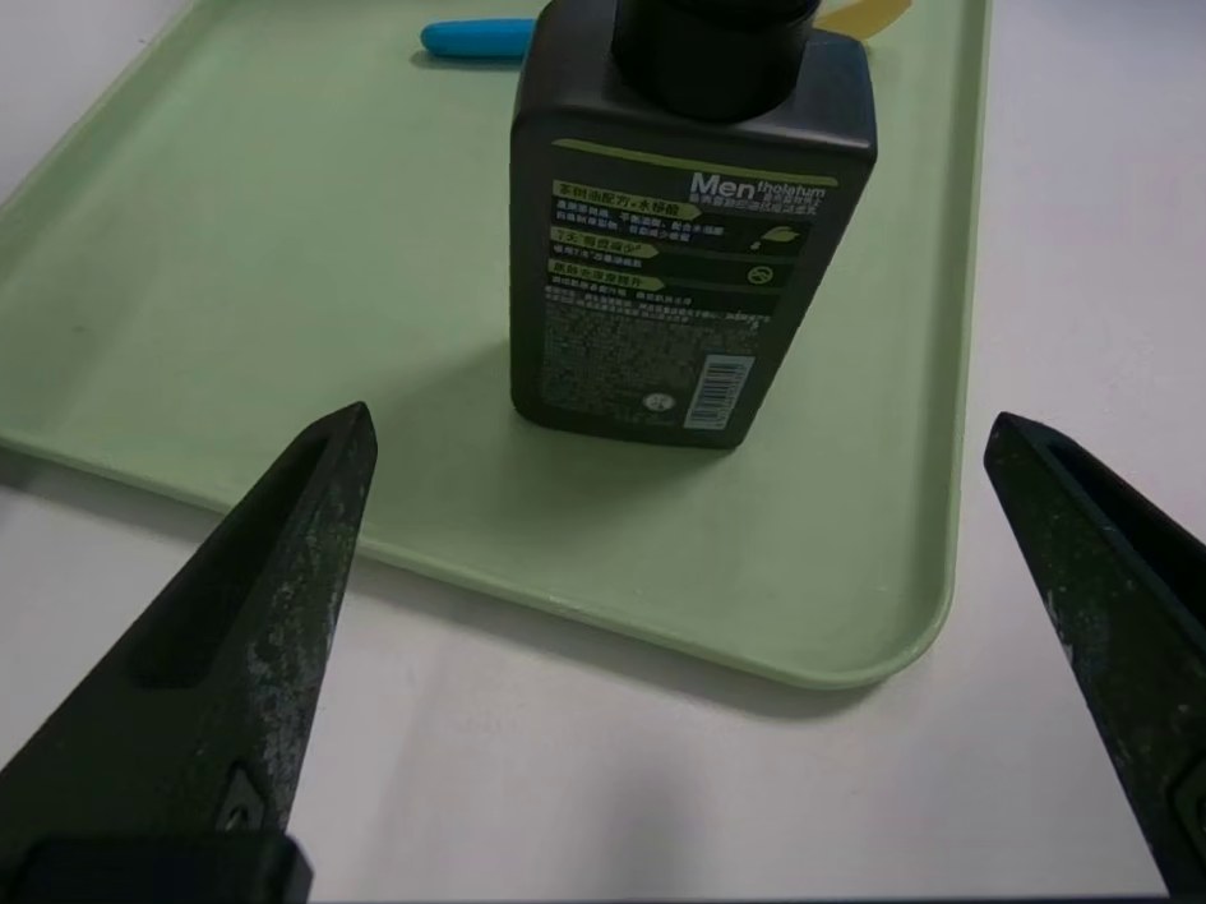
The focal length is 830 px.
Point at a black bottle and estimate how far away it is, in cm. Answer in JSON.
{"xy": [693, 142], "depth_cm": 13.6}
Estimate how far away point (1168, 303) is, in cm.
27.5
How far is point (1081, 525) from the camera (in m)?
0.099
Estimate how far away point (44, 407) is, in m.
0.208
